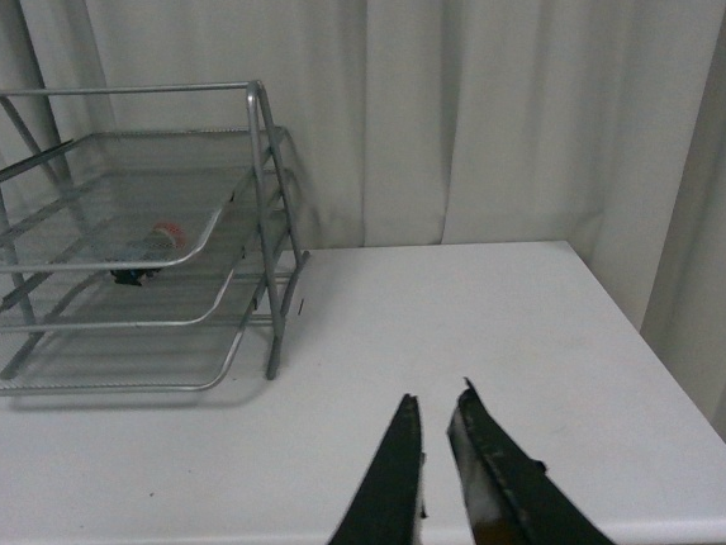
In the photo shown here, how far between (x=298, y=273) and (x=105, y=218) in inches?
9.06

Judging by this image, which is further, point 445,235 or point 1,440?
point 445,235

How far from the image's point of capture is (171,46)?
60.5 centimetres

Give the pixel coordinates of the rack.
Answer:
(121, 246)

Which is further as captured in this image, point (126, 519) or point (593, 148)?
point (593, 148)

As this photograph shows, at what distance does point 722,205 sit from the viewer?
62.0cm

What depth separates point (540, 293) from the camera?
2.033 ft

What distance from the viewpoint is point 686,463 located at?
391 mm

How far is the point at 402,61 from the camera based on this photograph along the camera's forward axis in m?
0.60

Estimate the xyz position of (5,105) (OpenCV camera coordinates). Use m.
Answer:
(-0.390, -0.182, 0.561)

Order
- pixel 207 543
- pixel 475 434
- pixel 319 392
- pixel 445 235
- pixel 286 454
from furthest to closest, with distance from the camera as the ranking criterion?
1. pixel 445 235
2. pixel 319 392
3. pixel 286 454
4. pixel 207 543
5. pixel 475 434

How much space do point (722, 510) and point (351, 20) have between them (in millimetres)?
588

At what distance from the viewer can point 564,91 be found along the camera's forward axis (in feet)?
2.05

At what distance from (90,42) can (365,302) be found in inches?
17.67

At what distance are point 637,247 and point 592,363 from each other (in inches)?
9.12

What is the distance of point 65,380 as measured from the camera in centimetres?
51.0

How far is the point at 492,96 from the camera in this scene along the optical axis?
0.62 meters

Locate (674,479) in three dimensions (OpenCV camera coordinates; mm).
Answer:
(242, 161, 377)
